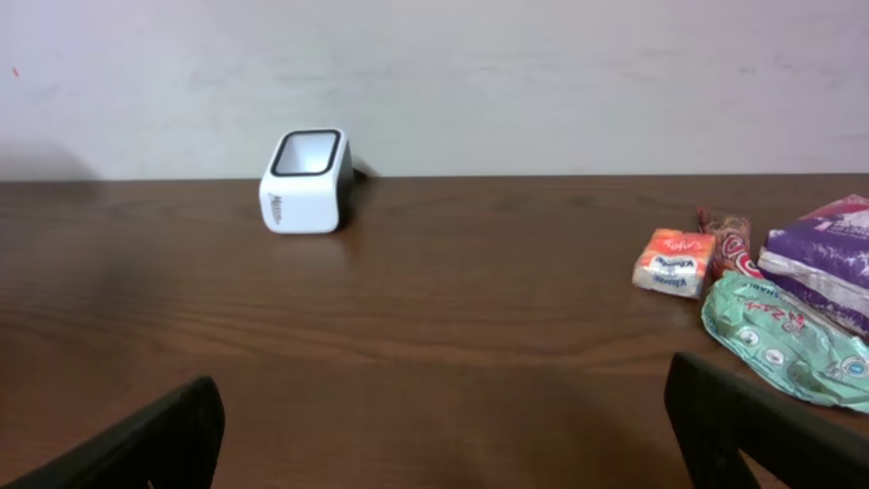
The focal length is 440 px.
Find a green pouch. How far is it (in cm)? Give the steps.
Location: (809, 359)
Endpoints: (770, 381), (814, 311)
Apparent span = √((814 − 770)² + (381 − 311)²) = 83 px
Real span ≈ 5.4 cm
Distance = focal length × real span ÷ apparent span = 440 × 5.4 ÷ 83 = 28.6 cm
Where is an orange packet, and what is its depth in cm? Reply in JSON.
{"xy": [671, 266], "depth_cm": 36.3}
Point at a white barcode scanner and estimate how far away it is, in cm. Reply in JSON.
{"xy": [306, 185], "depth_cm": 47.7}
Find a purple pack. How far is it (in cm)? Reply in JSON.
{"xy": [812, 260], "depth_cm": 33.3}
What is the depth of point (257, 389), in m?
0.315
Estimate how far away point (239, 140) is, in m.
0.635
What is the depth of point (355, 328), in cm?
36.5
